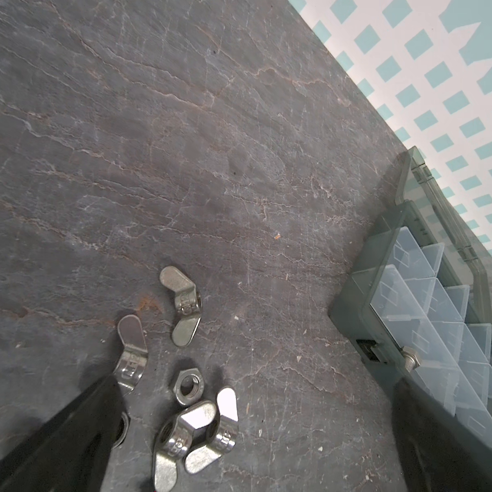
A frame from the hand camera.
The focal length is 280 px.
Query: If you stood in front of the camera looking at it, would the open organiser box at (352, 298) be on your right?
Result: No.
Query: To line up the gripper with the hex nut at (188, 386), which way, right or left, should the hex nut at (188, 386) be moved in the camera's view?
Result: Right.
